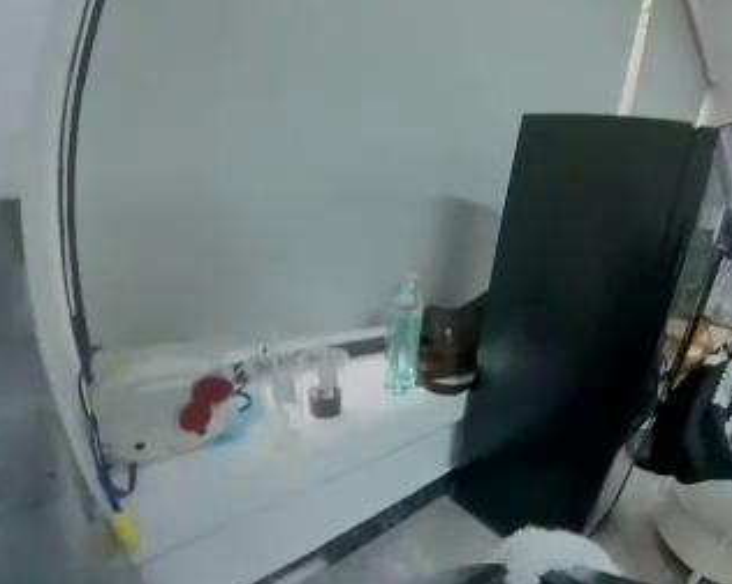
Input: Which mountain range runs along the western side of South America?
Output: The Andes
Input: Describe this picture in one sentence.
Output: A blurry, tilted view shows a white counter with a clear greenish bottle, some clear containers and a red object on it, next to a tall dark cabinet-like unit.
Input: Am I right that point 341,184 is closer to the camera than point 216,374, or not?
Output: no
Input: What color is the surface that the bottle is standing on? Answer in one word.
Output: White
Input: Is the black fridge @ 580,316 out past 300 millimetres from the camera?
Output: yes
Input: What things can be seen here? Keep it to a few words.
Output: Greenish bottle, clear containers, red object, brown container, tall dark unit
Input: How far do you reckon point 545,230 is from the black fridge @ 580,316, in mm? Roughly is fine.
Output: approx 193 millimetres
